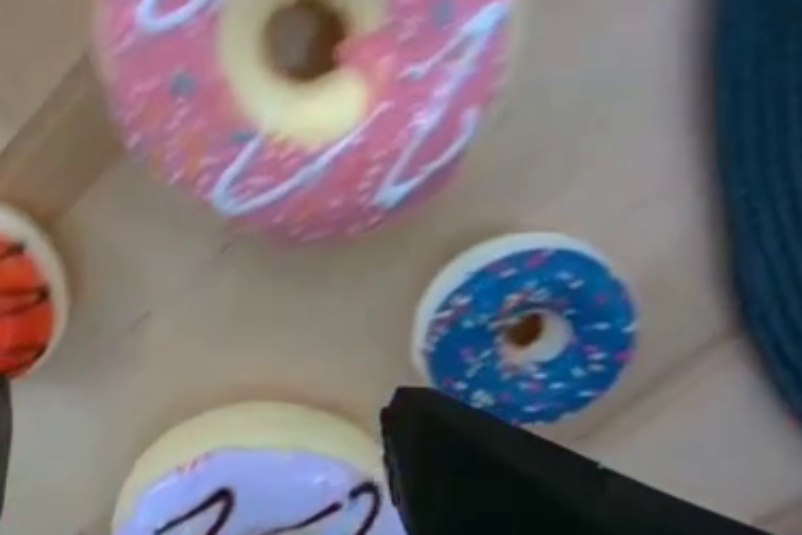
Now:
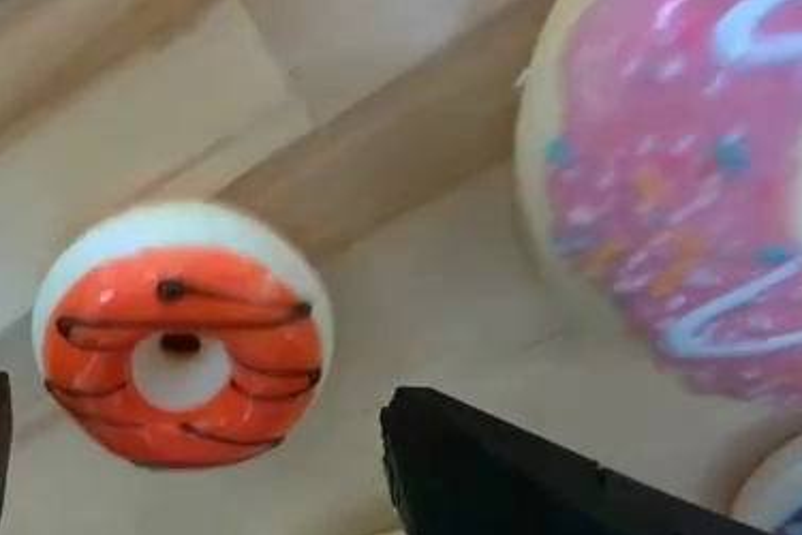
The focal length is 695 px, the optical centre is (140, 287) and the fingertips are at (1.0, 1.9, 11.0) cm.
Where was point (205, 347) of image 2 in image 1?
out of view
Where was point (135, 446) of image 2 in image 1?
out of view
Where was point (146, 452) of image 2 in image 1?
out of view
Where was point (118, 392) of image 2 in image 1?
out of view
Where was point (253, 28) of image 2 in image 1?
out of view
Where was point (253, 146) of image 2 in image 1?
out of view
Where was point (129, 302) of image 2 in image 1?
out of view
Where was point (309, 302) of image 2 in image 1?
[21, 242]
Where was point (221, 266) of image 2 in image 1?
out of view
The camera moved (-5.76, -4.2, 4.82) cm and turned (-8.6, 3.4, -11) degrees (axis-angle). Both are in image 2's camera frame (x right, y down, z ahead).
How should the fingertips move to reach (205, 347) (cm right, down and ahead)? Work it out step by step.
Match in image 1: out of view, so can't triangulate
Depth by eye ≈ 11.7 cm
Right of the camera = (x - centre x) · depth / focal length = (205 - 140) · 11.7 / 695 = 1.1 cm
Down from the camera = (y - centre y) · depth / focal length = (347 - 287) · 11.7 / 695 = 1.0 cm
From the fingertips = (right, down, depth) - fingertips = (1.1, 1.0, 11.7) - (1.0, 1.9, 11.0) = (0.1, -0.9, 0.7) cm
Between the fingers? maybe
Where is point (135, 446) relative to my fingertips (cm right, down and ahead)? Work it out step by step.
Match in image 1: out of view, so can't triangulate
Depth by eye ≈ 11.6 cm
Right of the camera = (x - centre x) · depth / focal length = (135 - 140) · 11.6 / 695 = -0.1 cm
Down from the camera = (y - centre y) · depth / focal length = (446 - 287) · 11.6 / 695 = 2.7 cm
From the fingertips = (right, down, depth) - fingertips = (-0.1, 2.7, 11.6) - (1.0, 1.9, 11.0) = (-1.1, 0.8, 0.6) cm
Between the fingers? yes
